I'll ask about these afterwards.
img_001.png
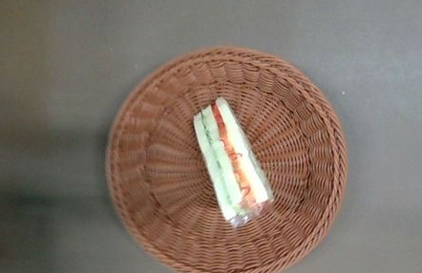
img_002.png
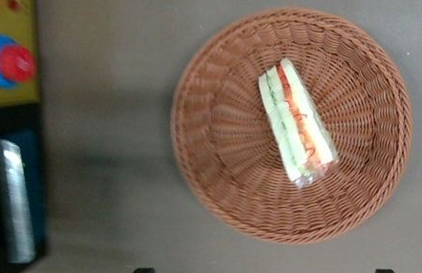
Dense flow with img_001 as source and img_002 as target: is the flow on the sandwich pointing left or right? right
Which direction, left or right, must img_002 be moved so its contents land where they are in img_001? left
